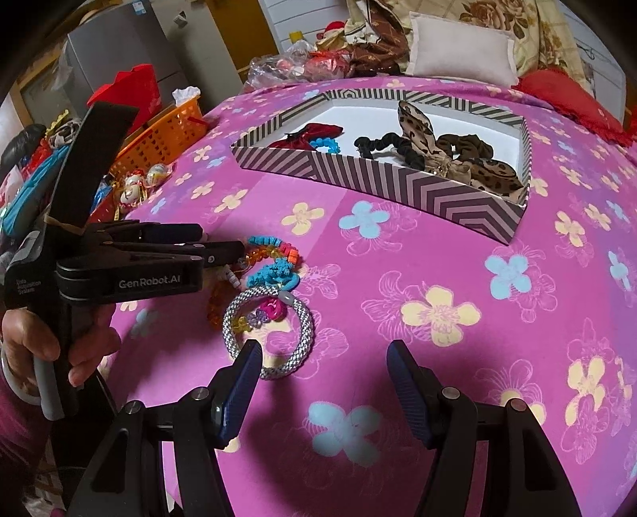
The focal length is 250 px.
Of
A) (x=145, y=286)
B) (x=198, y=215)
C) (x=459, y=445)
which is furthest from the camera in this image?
(x=198, y=215)

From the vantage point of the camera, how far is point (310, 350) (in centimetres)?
13.7

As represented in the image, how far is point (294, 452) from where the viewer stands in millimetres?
106

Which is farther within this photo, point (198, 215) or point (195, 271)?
point (198, 215)

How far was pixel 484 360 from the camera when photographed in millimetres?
105

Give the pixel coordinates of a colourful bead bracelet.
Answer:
[275, 247]

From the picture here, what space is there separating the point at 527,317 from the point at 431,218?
100 millimetres

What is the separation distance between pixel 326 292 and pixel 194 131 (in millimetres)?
625

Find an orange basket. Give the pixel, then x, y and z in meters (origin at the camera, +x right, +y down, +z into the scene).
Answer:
(167, 135), at (-0.376, -0.363, 0.434)

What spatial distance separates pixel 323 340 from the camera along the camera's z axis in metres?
0.138

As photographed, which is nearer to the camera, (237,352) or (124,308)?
(237,352)

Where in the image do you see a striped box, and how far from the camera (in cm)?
(398, 186), 16.7 cm

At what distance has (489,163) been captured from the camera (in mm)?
132

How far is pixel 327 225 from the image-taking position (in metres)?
0.189

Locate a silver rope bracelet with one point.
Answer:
(270, 330)

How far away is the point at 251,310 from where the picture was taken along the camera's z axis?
0.158m

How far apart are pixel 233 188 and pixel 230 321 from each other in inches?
7.75

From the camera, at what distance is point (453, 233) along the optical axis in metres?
0.155

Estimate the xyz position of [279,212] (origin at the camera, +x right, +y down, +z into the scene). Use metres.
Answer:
(-0.037, -0.064, 0.216)

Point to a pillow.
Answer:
[457,52]

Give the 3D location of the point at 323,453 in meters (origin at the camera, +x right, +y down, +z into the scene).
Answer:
(0.001, 0.086, 0.102)
